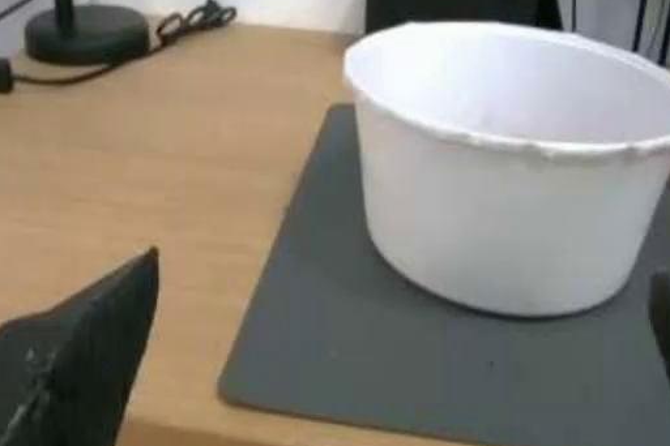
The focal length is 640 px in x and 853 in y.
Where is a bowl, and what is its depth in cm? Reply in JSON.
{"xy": [524, 163], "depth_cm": 32.9}
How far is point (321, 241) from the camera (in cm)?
44.5
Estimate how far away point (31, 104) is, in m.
0.63
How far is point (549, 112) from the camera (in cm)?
50.5
